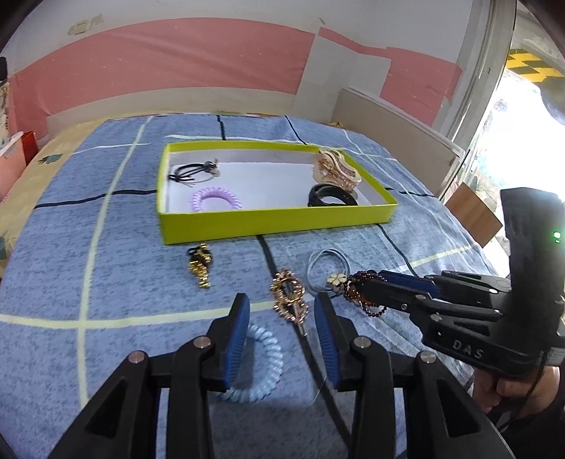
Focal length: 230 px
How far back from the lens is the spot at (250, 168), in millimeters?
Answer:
302 mm
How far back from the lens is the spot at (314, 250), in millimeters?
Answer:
214 mm
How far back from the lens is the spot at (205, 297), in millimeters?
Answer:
152 mm
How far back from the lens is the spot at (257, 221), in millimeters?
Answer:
196 mm
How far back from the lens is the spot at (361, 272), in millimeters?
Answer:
181 mm
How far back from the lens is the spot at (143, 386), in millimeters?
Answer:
49 mm
